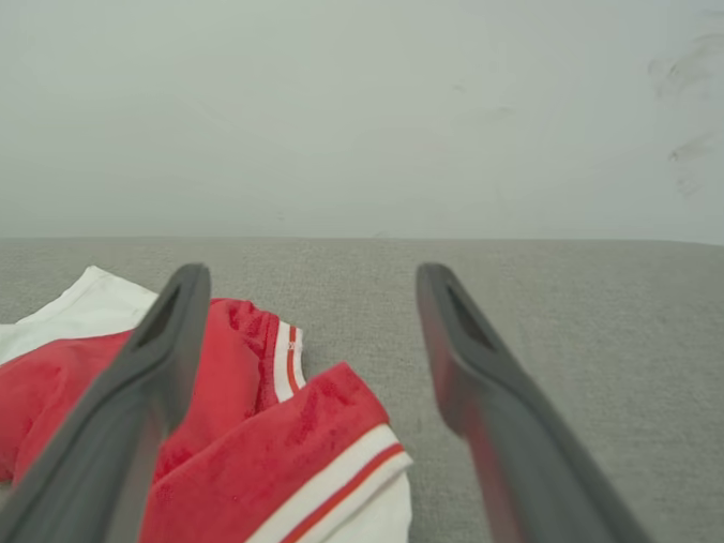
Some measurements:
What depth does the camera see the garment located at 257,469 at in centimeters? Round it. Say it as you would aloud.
nineteen centimetres
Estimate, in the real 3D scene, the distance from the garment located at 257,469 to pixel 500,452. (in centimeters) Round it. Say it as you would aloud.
thirteen centimetres
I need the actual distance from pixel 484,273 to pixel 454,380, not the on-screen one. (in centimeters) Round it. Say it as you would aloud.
thirty-three centimetres
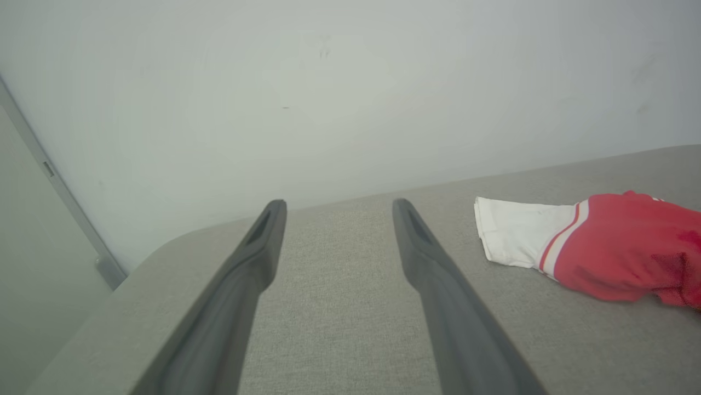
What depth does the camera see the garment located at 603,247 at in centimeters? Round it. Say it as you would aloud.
twenty-two centimetres
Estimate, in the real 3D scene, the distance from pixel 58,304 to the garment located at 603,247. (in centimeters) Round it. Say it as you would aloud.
one hundred one centimetres
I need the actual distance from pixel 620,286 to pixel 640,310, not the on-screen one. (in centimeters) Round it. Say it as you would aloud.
three centimetres
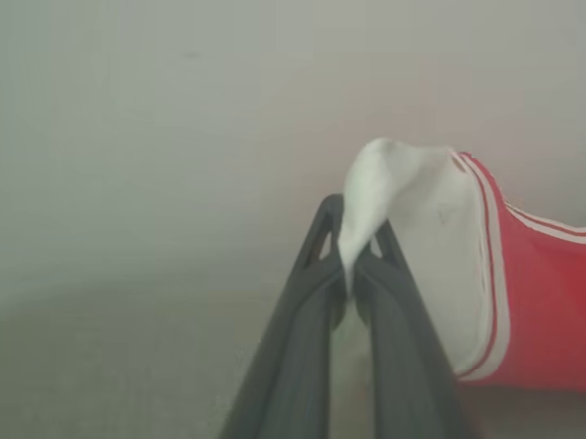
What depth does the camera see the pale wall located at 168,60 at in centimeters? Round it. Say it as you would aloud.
forty centimetres
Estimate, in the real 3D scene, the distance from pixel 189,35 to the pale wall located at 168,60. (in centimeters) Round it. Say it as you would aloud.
three centimetres
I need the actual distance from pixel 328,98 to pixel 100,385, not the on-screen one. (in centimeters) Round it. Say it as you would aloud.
thirty-one centimetres
